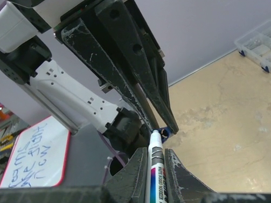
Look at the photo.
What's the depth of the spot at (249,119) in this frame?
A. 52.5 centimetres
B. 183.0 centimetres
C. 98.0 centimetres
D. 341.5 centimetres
A
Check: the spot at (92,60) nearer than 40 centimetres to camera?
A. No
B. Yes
B
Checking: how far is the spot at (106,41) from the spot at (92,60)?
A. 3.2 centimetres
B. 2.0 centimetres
B
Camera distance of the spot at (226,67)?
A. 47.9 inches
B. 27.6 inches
B
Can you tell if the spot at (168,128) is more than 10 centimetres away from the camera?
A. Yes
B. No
A
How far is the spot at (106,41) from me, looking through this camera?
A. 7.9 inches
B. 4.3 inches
A
